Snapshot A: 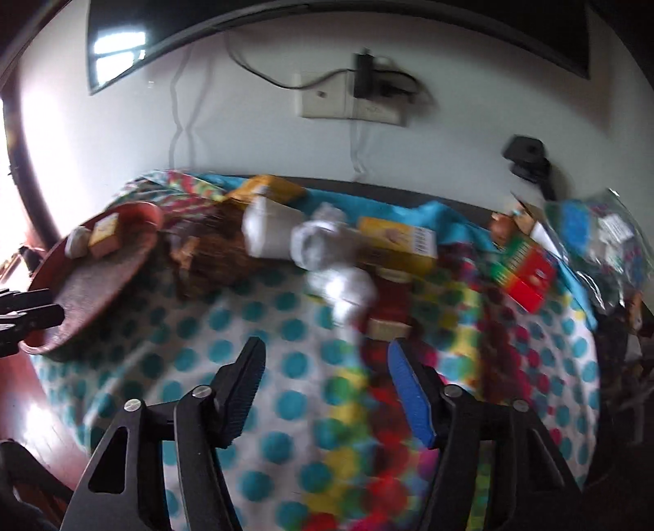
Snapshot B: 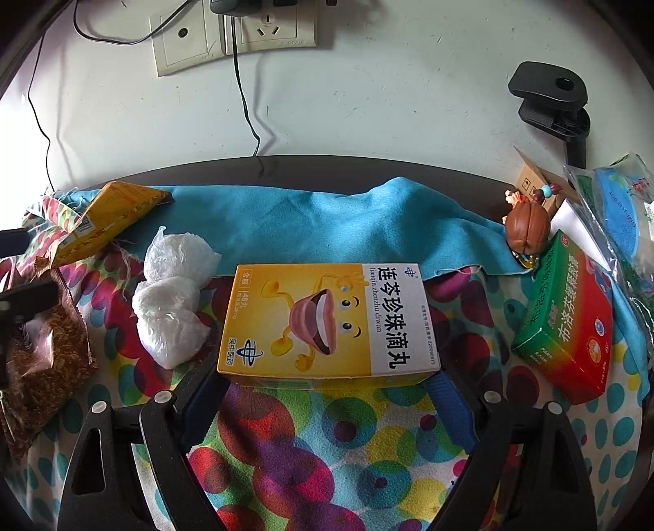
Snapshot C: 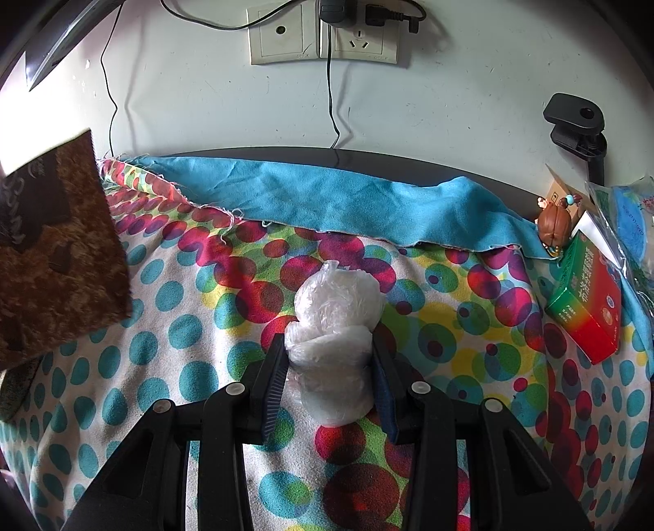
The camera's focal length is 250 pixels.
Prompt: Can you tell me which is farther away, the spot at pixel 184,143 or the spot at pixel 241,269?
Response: spot at pixel 184,143

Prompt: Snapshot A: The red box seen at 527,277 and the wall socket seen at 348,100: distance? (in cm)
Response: 36.4

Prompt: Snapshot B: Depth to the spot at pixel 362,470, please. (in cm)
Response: 8.5

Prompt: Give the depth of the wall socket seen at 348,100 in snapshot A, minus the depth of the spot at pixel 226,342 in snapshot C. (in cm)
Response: 20.2

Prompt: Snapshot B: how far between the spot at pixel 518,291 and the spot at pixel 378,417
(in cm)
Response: 12.9

